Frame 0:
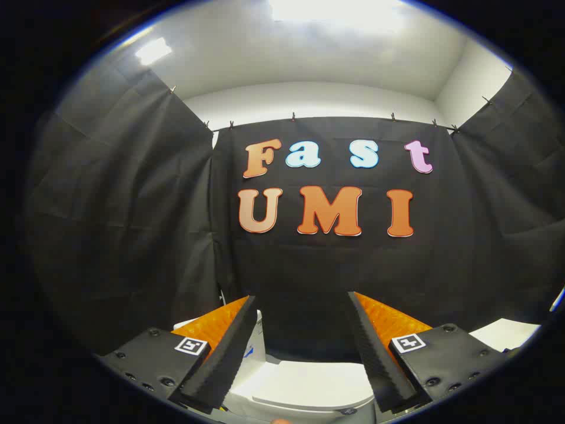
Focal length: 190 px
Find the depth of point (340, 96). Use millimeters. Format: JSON {"value_mm": 1691}
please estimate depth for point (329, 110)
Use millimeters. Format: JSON {"value_mm": 1667}
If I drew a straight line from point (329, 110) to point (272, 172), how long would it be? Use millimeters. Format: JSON {"value_mm": 1090}
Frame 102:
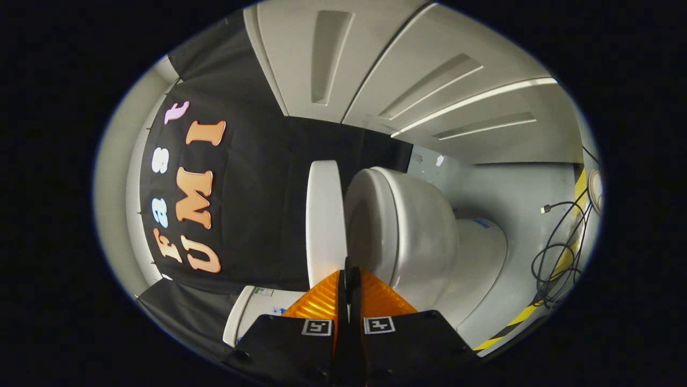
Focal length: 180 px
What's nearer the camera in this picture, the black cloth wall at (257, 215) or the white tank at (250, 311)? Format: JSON {"value": "white tank"}
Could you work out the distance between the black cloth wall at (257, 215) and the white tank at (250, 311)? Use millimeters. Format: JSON {"value_mm": 652}
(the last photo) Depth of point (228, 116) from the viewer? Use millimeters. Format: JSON {"value_mm": 728}
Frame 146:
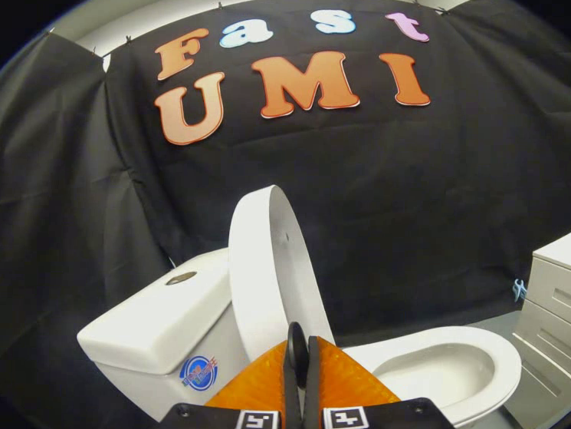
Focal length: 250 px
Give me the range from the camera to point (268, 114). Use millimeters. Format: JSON {"value_mm": 867}
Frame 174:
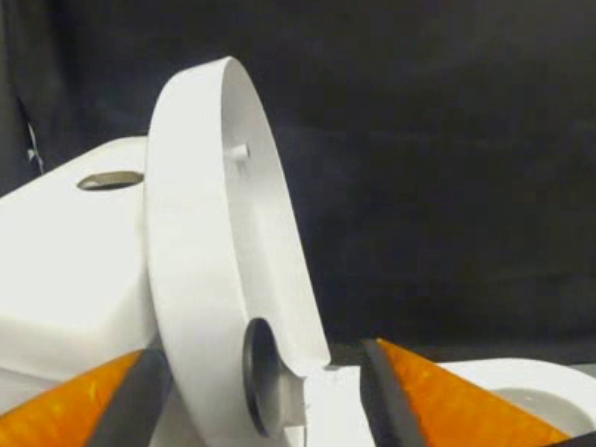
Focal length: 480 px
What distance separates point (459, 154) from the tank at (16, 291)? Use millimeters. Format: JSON {"value_mm": 898}
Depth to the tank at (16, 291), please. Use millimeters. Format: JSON {"value_mm": 204}
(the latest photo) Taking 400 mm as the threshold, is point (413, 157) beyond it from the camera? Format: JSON {"value": true}
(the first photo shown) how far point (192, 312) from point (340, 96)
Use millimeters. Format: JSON {"value_mm": 2601}
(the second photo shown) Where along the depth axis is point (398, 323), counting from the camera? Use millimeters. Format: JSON {"value_mm": 62}
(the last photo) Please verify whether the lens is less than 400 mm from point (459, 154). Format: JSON {"value": false}
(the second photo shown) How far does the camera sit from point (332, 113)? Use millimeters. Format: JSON {"value_mm": 276}
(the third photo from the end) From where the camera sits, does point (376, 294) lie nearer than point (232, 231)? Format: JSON {"value": true}
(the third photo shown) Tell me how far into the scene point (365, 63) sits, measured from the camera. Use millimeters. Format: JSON {"value_mm": 804}
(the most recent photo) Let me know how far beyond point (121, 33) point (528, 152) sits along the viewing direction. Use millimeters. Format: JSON {"value_mm": 125}
